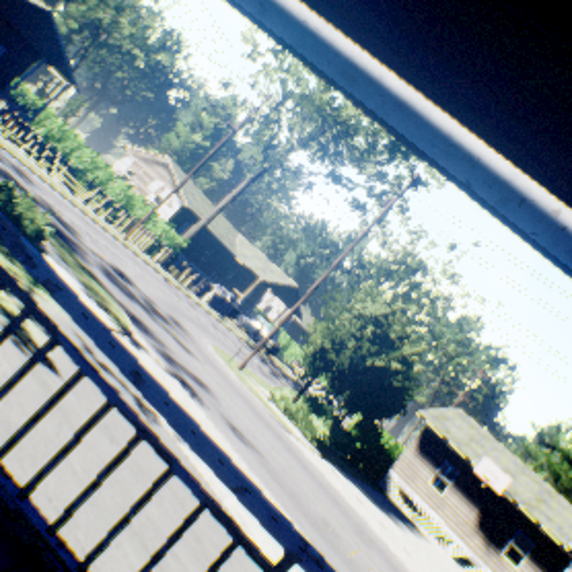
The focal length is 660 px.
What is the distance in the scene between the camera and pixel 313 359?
29850 mm

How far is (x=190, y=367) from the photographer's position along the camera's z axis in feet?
66.2

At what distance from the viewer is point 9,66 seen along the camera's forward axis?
45167mm

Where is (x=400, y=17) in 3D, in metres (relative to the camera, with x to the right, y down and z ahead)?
(0.65, -1.53, 3.50)

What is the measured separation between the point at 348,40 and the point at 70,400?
718cm

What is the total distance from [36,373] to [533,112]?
26.3 ft

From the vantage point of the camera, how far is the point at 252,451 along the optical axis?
17121mm

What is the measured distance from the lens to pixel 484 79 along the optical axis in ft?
11.1

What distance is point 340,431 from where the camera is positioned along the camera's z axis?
3320 cm

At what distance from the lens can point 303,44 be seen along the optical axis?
4305mm

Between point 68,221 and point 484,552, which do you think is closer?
point 68,221

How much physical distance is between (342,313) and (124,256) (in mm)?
10506

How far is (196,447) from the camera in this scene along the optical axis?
3905 mm

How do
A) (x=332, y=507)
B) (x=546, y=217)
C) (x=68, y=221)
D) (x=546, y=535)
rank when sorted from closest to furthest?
(x=546, y=217), (x=332, y=507), (x=68, y=221), (x=546, y=535)

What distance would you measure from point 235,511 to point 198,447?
8.37m

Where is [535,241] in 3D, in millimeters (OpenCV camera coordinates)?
(1520, -282, 3898)

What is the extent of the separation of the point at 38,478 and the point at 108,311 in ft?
42.1

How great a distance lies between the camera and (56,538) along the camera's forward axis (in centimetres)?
400

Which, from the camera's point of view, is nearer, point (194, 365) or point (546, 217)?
point (546, 217)

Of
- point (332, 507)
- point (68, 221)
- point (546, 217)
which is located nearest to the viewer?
point (546, 217)

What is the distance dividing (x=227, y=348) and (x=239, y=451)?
18482 mm

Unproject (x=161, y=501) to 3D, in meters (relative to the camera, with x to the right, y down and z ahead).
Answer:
(-1.60, 2.75, 9.43)
